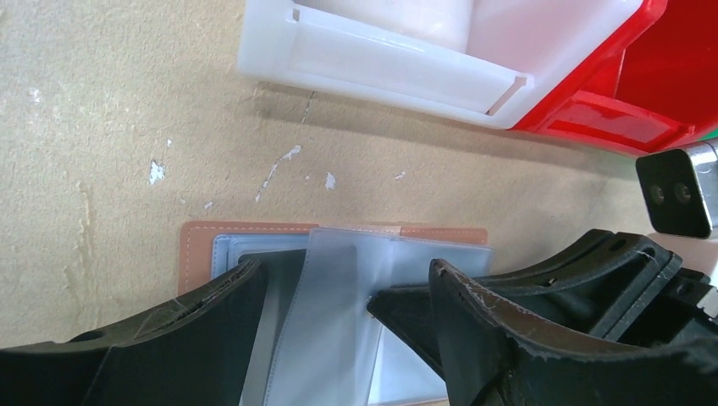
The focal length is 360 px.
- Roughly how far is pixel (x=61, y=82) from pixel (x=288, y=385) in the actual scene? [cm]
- My estimate is 15.7 cm.
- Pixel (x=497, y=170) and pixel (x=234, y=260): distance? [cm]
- Approximately 14.9 cm.
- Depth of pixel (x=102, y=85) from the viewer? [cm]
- About 12.8 cm from the camera.
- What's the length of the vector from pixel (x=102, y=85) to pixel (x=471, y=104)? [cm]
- Best guess: 14.0 cm.
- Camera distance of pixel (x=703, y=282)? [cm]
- The camera is 13.7 cm from pixel (x=703, y=282).
